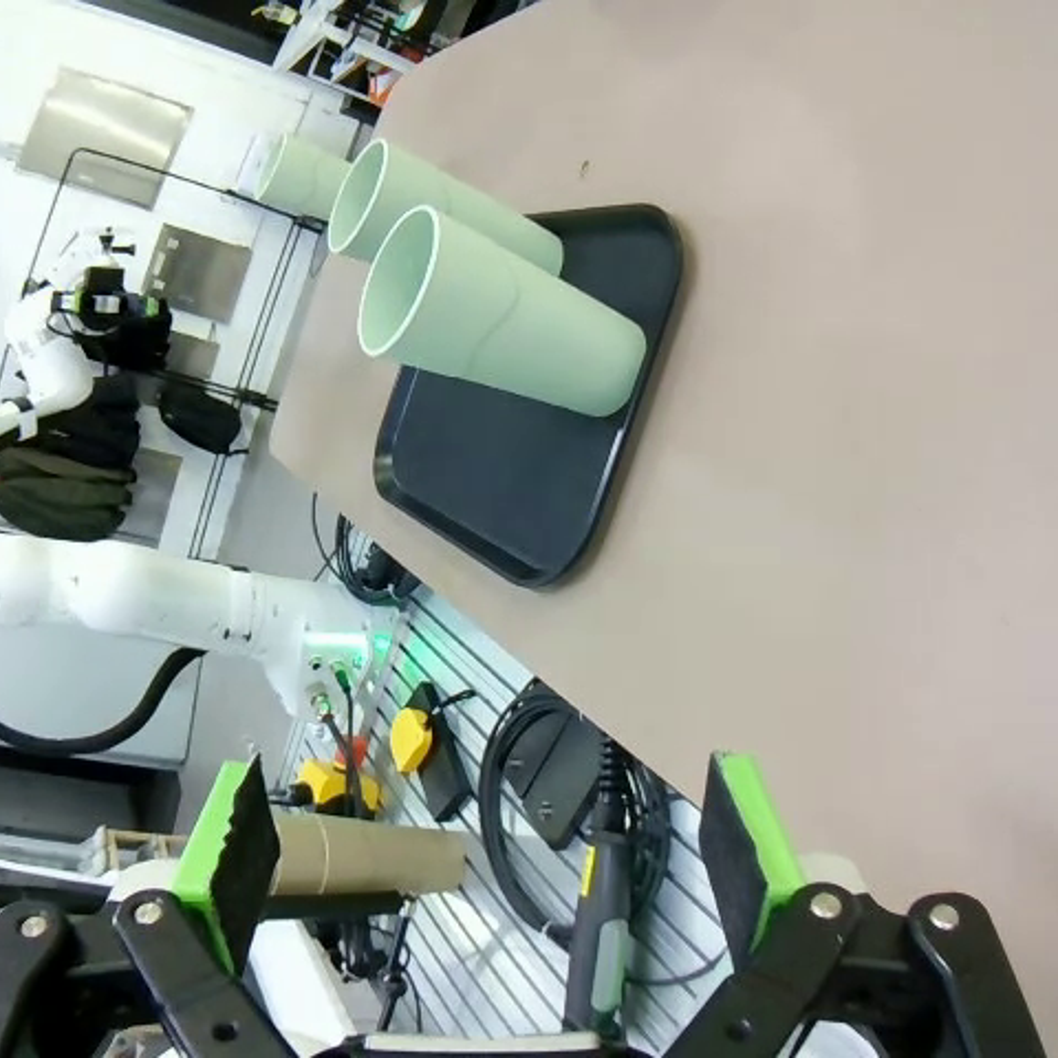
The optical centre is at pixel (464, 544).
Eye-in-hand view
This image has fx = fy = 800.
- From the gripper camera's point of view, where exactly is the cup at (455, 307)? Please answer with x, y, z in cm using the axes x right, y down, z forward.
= (-0.6, -12.3, 39.1)
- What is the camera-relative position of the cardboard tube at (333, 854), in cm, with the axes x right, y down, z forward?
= (-12.1, 27.6, 69.0)
